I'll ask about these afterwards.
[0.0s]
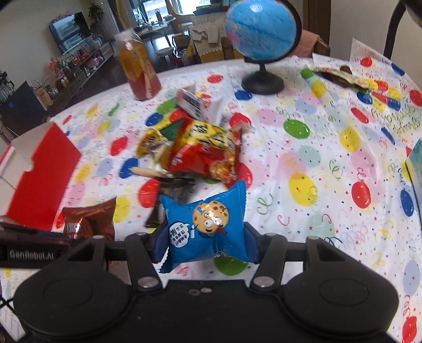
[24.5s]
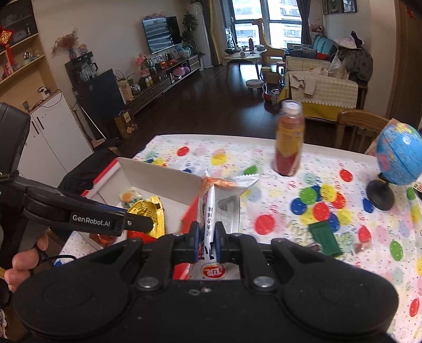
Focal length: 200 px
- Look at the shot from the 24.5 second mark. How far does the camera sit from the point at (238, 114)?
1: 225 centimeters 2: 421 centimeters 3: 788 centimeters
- 1
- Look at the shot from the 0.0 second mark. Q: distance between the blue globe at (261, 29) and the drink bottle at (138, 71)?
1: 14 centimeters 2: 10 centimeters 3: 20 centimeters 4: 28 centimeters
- 4
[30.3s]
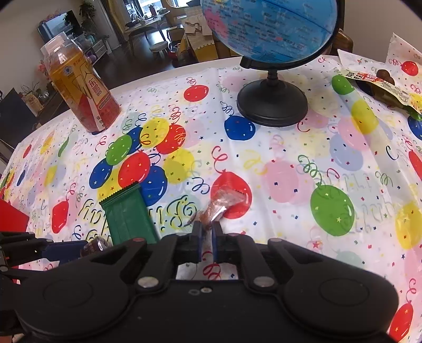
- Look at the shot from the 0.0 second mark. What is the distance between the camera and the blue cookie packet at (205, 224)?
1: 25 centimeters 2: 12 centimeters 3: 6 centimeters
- 2
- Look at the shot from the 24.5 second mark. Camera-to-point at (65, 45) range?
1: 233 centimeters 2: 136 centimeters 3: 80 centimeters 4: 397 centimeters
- 2
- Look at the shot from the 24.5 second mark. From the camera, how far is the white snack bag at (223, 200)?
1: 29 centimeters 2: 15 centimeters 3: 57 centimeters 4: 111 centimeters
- 2
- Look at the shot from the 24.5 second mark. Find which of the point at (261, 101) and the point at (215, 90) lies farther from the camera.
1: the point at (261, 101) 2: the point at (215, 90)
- 2
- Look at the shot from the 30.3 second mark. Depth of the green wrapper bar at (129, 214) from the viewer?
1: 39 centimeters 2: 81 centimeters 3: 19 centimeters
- 3
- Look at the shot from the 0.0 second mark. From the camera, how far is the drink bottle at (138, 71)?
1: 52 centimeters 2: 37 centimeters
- 2
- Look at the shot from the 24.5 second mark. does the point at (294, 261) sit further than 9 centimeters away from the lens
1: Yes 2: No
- 2
